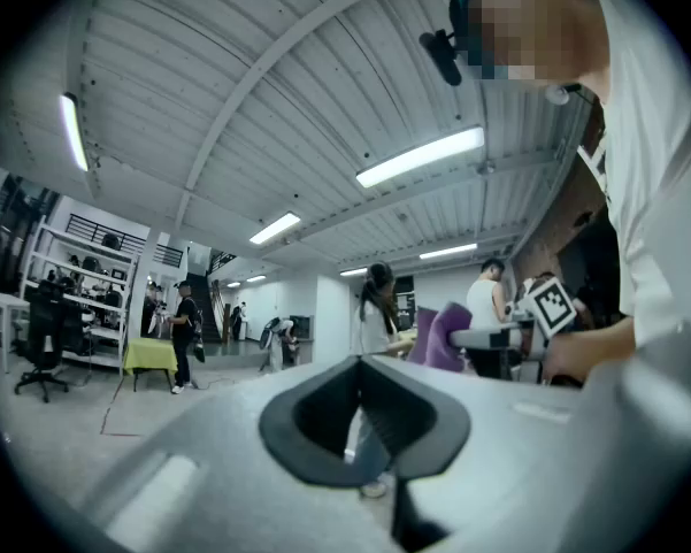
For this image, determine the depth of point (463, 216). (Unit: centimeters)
About 275.8 cm.
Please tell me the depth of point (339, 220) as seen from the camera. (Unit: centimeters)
About 281.8 cm.
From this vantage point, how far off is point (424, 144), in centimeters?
About 118.9 cm.
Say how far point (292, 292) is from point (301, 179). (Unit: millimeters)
About 3712 mm.
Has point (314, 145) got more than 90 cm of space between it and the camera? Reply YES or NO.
YES.
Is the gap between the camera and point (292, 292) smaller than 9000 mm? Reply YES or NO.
YES.
